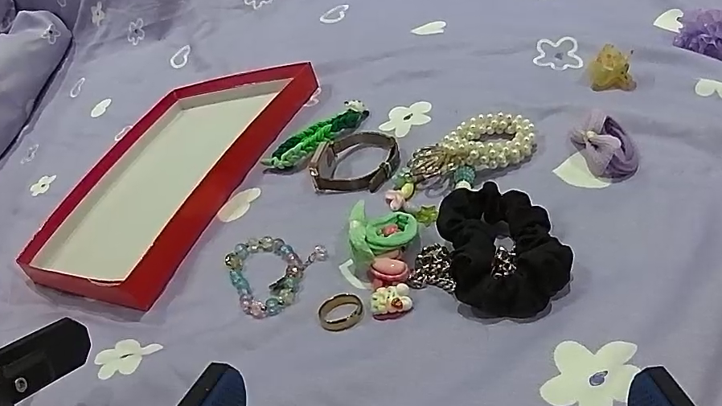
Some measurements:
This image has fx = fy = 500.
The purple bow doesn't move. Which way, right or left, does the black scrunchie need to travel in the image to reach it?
right

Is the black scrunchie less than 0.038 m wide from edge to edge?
no

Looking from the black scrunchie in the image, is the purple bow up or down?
up

